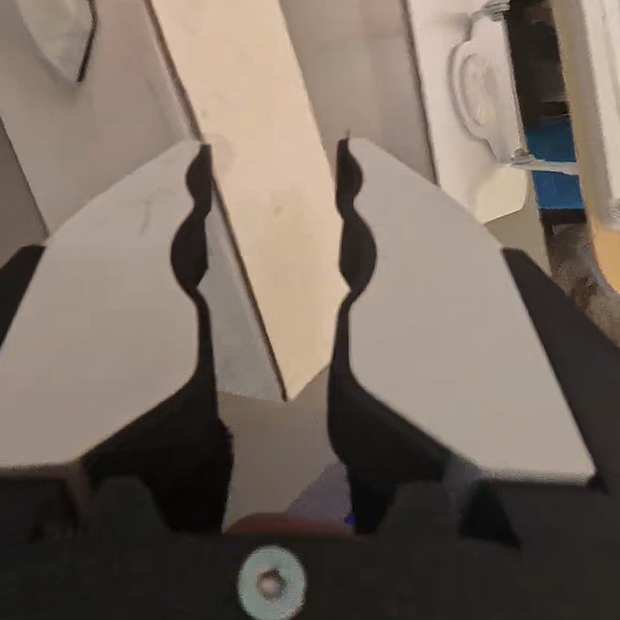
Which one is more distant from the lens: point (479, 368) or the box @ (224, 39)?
the box @ (224, 39)
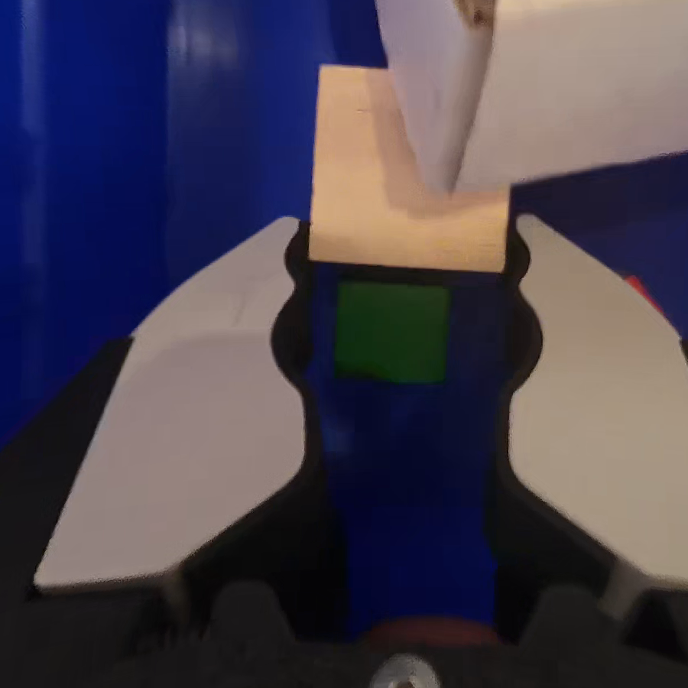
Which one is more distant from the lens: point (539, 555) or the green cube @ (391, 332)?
the green cube @ (391, 332)
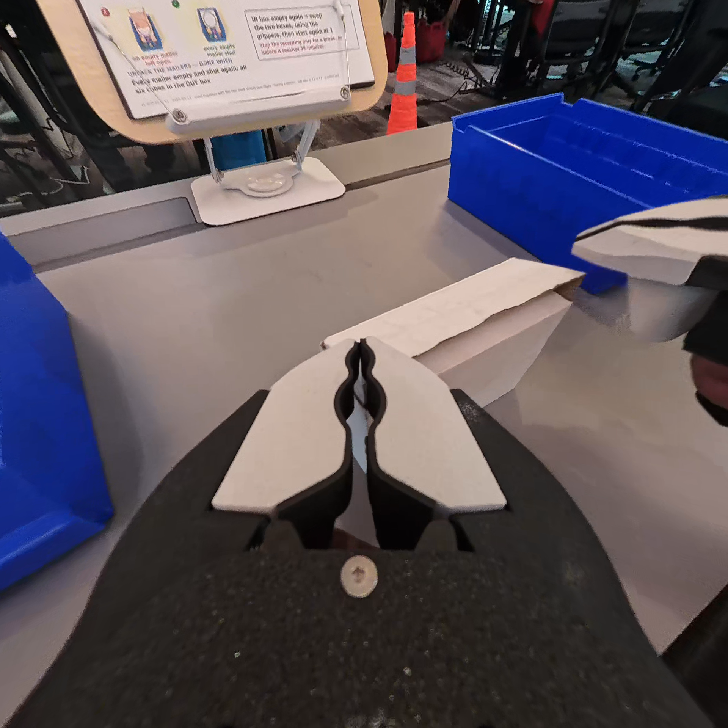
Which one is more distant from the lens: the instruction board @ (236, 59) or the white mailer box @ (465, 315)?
the instruction board
